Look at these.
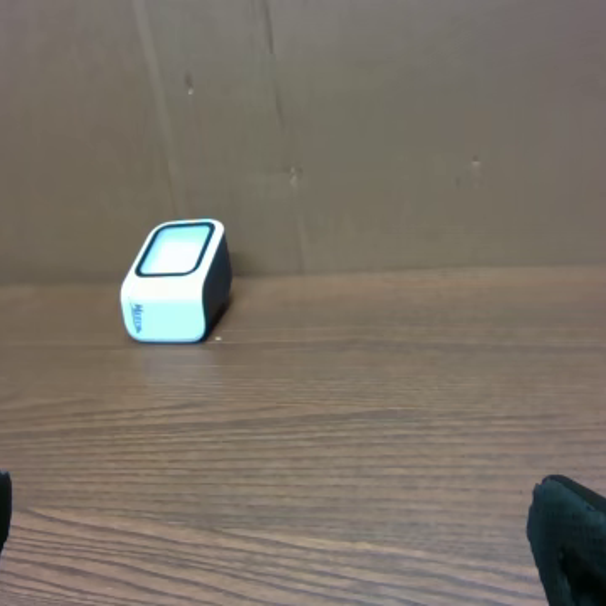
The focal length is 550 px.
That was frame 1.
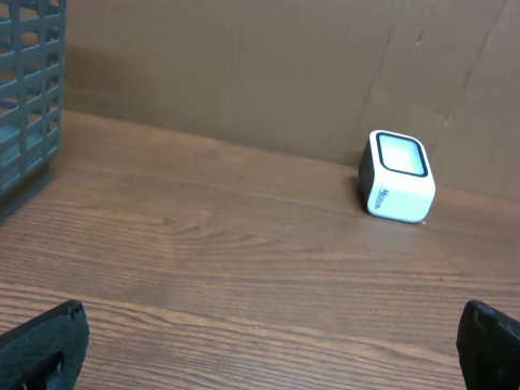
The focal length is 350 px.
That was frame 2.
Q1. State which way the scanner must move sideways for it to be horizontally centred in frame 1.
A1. right

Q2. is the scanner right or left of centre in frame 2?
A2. right

